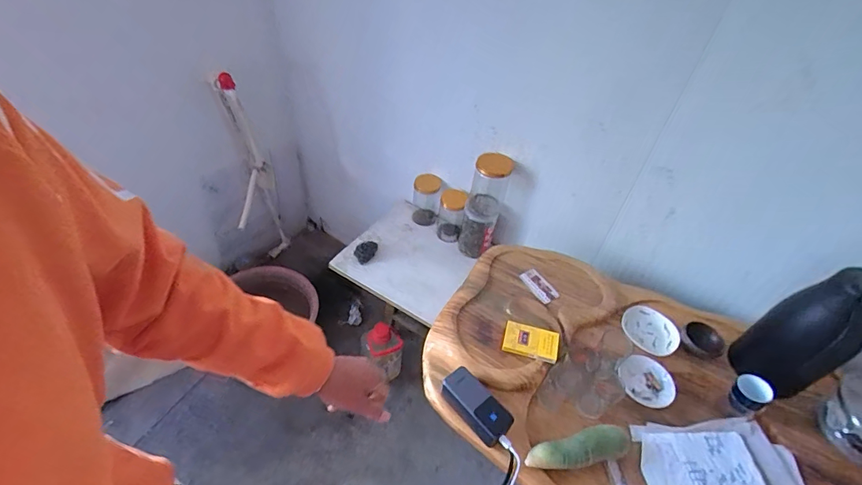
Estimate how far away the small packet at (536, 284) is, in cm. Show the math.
Opposite edges: (523, 271), (553, 300)
Physical span ~ 9.3 cm
Span in the image = sqrt((553 - 523)**2 + (300 - 271)**2) = 42 px
Focal length ~ 420 px
Distance from the camera = focal length * physical span / span in the image = 420 * 9.3 / 42 = 93.0 cm
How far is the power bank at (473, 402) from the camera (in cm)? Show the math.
Opposite edges: (448, 374), (504, 435)
Physical span ~ 14.4 cm
Span in the image = sqrt((504 - 448)**2 + (435 - 374)**2) = 83 px
Distance from the camera = focal length * physical span / span in the image = 420 * 14.4 / 83 = 72.9 cm
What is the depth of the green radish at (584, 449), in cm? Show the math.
Opposite edges: (524, 463), (630, 436)
Physical span ~ 18.5 cm
Span in the image = sqrt((630 - 524)**2 + (463 - 436)**2) = 109 px
Distance from the camera = focal length * physical span / span in the image = 420 * 18.5 / 109 = 71.3 cm
